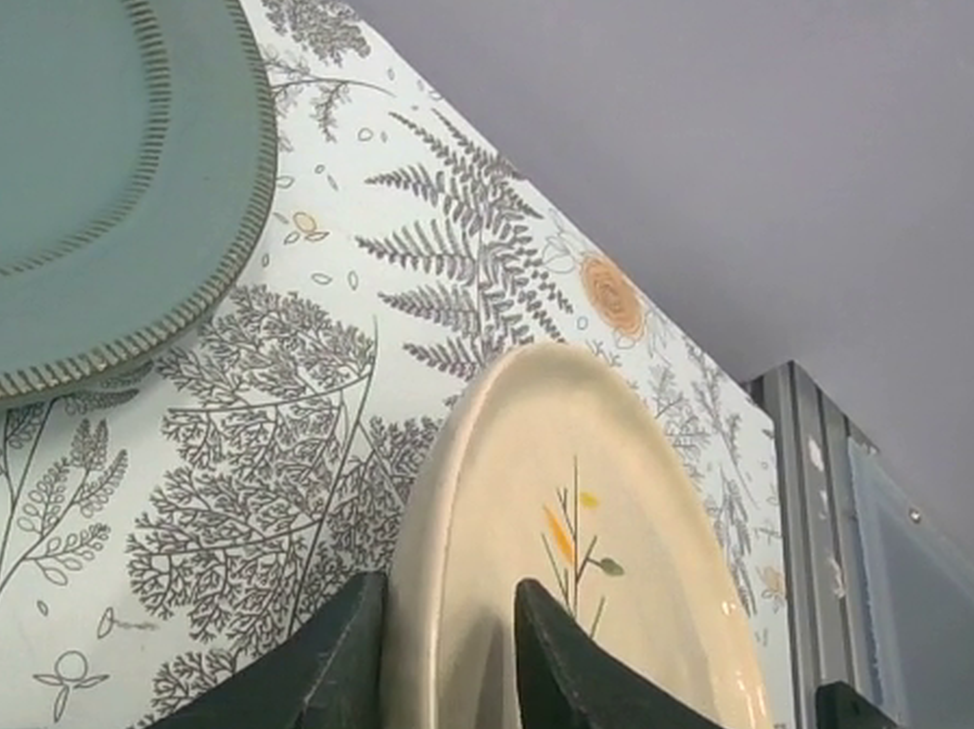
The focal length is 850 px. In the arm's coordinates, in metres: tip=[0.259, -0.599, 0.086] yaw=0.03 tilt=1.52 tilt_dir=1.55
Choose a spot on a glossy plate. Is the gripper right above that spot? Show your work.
Glossy plate: at (29, 148)
Going straight down, the gripper lands at: (440, 597)
Offset right in the picture ~ -0.086 m
Offset up in the picture ~ 0.095 m
Picture right, in the arm's axes = (cos(yaw), sin(yaw)) = (cos(0.03), sin(0.03)) = (1.000, 0.030)
Picture up, in the arm's axes = (-sin(yaw), cos(yaw)) = (-0.030, 1.000)
Move = offset right * picture right + offset up * picture up = -0.086 * (1.000, 0.030) + 0.095 * (-0.030, 1.000) = (-0.089, 0.092) m
Goal = tip + move = (0.259, -0.599) + (-0.089, 0.092) = (0.170, -0.507) m
Length of the move = sqrt((-0.089)**2 + 0.092**2) = 0.128 m
Lined up (within 0.02 m)? 0.128 >= 0.02, so no
